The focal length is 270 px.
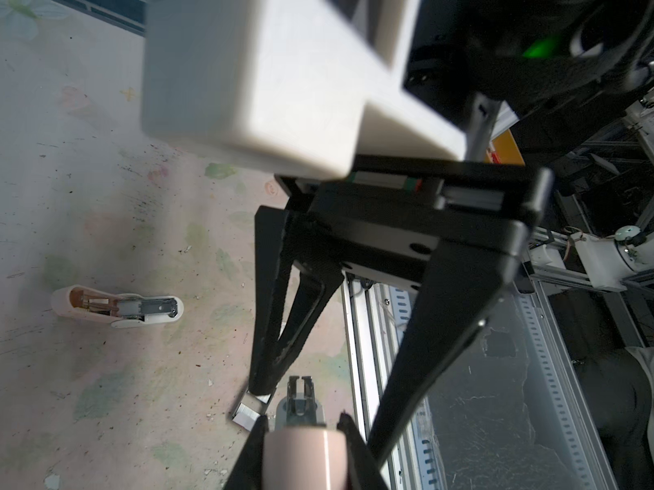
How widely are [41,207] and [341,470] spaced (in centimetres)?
37.1

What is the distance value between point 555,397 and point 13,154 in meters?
0.940

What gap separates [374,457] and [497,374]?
1.799 feet

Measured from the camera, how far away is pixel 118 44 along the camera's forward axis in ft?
1.279

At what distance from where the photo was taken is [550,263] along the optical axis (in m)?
0.814

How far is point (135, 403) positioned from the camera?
239 millimetres

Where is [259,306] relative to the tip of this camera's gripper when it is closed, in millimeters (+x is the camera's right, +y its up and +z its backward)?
(-21, 32, -29)

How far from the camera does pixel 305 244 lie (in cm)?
12.7

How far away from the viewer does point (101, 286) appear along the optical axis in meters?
0.263

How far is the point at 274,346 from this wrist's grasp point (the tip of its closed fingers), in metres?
0.037

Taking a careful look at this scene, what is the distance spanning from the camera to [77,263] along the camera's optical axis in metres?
0.260

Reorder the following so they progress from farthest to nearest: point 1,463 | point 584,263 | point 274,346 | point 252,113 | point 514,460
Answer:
1. point 584,263
2. point 514,460
3. point 1,463
4. point 274,346
5. point 252,113

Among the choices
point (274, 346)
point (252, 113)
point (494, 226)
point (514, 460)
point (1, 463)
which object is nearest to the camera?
point (252, 113)

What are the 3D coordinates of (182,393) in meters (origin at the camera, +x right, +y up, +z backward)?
(-0.149, -0.143, -0.262)

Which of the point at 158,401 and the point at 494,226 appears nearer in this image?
the point at 494,226

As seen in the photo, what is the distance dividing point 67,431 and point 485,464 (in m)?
0.543

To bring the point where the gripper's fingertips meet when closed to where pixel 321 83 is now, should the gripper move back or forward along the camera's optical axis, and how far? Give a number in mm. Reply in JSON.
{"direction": "back", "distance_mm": 46}

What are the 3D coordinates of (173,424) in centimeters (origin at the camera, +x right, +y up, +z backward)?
(-15.2, -16.5, -24.7)

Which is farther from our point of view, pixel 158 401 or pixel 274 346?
pixel 158 401

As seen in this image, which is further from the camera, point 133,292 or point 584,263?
point 584,263

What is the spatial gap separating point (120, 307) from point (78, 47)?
0.349 metres

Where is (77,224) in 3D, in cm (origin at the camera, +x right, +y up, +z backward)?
(-26.9, 2.1, -27.4)

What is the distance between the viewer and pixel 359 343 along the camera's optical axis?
1.287 ft

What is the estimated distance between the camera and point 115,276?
0.895 feet

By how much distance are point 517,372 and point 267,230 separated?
63.2cm

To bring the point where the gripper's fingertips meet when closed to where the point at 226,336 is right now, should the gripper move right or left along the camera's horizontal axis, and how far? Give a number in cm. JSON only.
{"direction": "left", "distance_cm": 10.9}

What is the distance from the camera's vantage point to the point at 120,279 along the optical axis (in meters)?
0.274
